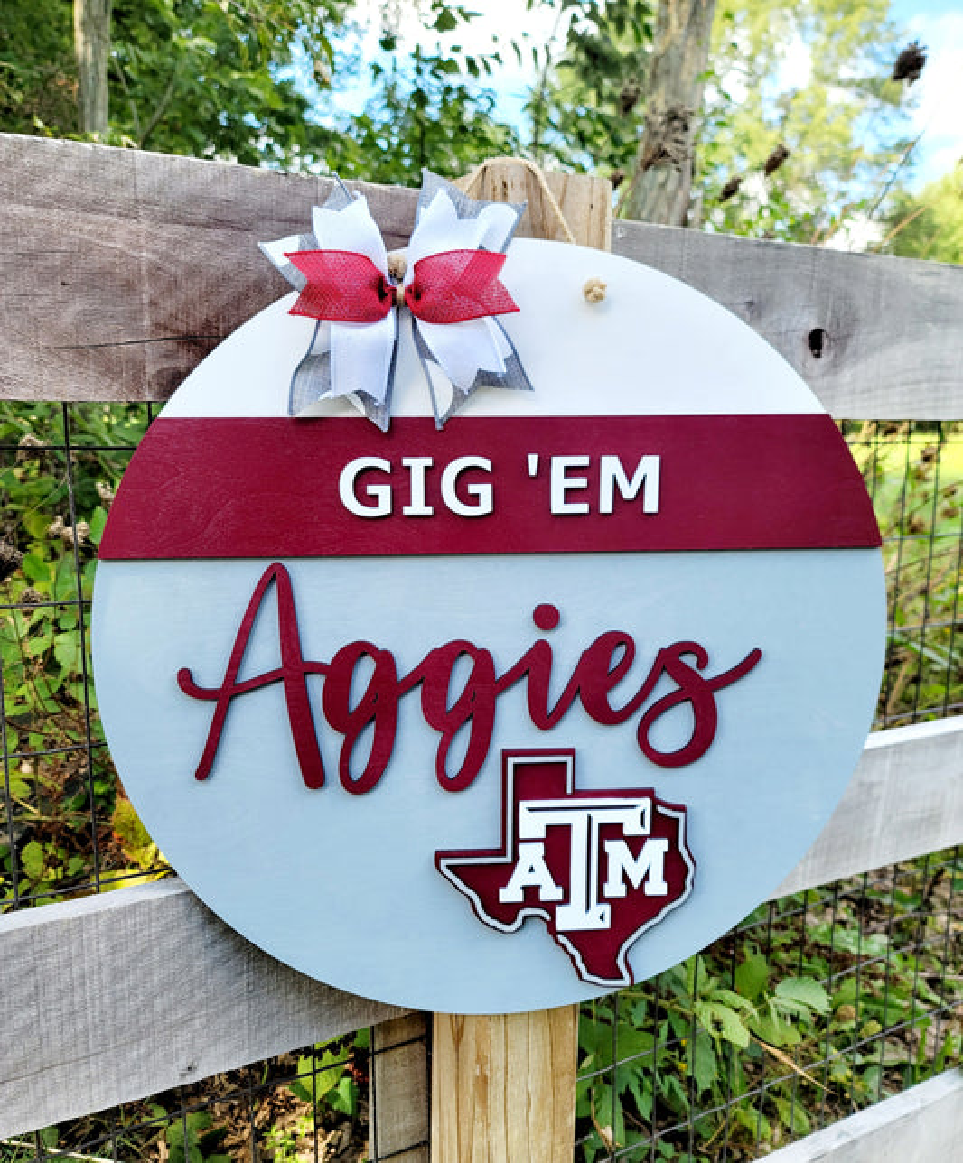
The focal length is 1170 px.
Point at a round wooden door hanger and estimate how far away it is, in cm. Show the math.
Position in the image: (490, 631)
Edge pixels: (111, 739), (875, 528)
Span in the image = √((875 - 111)² + (739 - 528)²) = 793 px
Real span ≈ 46.2 cm
Distance = focal length · real span / span in the image = 1170 · 46.2 / 793 = 68.2 cm
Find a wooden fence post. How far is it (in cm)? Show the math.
Position in the image: (512, 1048)
Edge pixels: (497, 1156), (548, 174)
Span in the image = √((548 - 497)² + (1156 - 174)²) = 983 px
Real span ≈ 63.4 cm
Distance = focal length · real span / span in the image = 1170 · 63.4 / 983 = 75.5 cm
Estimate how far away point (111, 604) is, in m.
0.64
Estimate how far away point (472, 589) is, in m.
0.68
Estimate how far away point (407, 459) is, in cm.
66.2
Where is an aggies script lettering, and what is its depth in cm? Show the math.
Position in the image: (459, 703)
Edge pixels: (177, 681), (741, 676)
Span in the image = √((741 - 177)² + (681 - 676)²) = 564 px
Real span ≈ 32.5 cm
Distance = focal length · real span / span in the image = 1170 · 32.5 / 564 = 67.4 cm
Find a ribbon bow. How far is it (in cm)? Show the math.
Position in the image: (427, 291)
Edge pixels: (293, 313), (499, 280)
Span in the image = √((499 - 293)² + (313 - 280)²) = 209 px
Real span ≈ 11.6 cm
Distance = focal length · real span / span in the image = 1170 · 11.6 / 209 = 64.9 cm
